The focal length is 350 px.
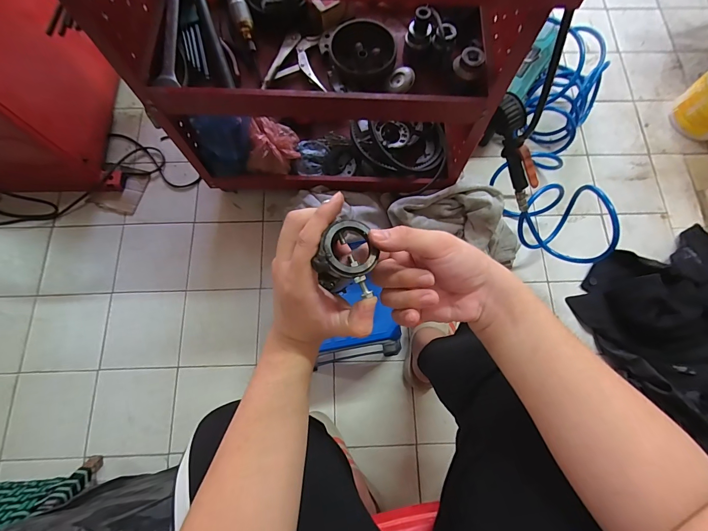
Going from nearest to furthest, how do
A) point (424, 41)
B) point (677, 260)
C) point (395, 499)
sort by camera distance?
point (424, 41) < point (395, 499) < point (677, 260)

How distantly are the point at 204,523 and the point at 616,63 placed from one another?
168.2cm

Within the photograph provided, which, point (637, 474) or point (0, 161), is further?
point (0, 161)

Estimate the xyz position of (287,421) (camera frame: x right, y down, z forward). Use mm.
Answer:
(-62, 145, 323)

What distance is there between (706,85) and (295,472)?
4.943 ft

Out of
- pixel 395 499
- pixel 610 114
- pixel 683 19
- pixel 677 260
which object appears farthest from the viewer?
pixel 683 19

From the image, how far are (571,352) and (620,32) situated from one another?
1.547 metres

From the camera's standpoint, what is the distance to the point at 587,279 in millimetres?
965

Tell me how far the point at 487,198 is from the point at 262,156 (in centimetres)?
59.9

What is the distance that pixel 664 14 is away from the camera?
51.39 inches

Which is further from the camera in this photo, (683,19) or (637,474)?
(683,19)

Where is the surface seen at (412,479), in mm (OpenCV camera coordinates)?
(142, 521, 848)

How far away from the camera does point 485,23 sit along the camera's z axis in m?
0.687

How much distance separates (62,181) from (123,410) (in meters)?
0.674

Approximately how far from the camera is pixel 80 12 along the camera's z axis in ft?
1.691

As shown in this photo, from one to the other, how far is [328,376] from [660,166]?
3.997ft

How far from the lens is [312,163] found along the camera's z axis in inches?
37.88

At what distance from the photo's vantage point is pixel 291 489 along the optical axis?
0.317 m

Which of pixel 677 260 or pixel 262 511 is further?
pixel 677 260

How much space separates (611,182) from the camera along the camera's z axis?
42.74 inches

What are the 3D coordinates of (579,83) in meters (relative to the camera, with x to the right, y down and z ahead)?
(0.654, -0.530, 1.010)

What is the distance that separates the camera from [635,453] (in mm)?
269

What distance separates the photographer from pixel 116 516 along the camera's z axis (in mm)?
582
